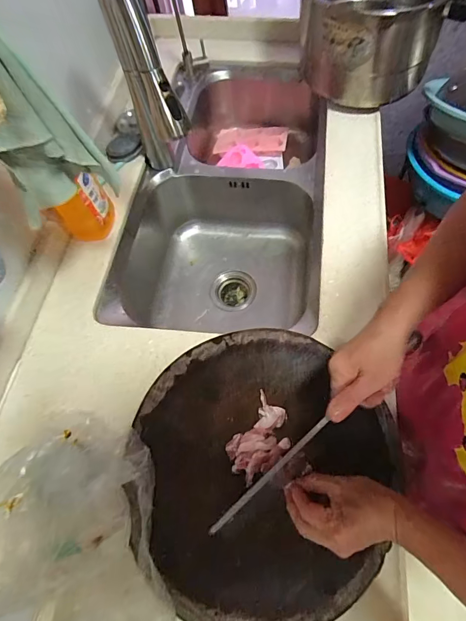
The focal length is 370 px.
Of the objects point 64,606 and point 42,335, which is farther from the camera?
point 42,335

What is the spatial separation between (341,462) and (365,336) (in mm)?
202

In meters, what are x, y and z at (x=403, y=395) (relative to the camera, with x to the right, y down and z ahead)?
(0.250, 0.121, 0.516)

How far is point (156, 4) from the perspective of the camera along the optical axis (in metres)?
0.994

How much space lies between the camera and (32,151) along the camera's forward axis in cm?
44.1

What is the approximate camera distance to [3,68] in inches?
15.10

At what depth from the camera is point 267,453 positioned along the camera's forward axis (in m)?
0.496

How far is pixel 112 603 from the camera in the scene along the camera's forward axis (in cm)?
46.6

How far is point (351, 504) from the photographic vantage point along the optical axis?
0.397m

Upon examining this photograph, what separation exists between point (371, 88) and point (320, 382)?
64.5cm

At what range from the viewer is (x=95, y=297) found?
2.295 feet

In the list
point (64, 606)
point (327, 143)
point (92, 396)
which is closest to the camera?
point (64, 606)

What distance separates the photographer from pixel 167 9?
0.992m

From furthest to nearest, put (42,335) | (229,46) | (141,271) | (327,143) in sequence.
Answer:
(229,46) > (141,271) > (327,143) > (42,335)

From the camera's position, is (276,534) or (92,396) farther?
(92,396)

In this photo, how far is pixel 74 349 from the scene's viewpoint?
2.146 ft

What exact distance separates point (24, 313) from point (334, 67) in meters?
0.753

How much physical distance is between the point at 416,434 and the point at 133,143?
0.776 m

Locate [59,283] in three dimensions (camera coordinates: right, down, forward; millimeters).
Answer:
(-300, -52, 706)

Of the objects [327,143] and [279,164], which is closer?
[327,143]

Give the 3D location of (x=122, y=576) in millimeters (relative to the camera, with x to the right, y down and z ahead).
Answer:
(-122, 305, 464)

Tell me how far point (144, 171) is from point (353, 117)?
1.608 ft

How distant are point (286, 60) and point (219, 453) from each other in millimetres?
950
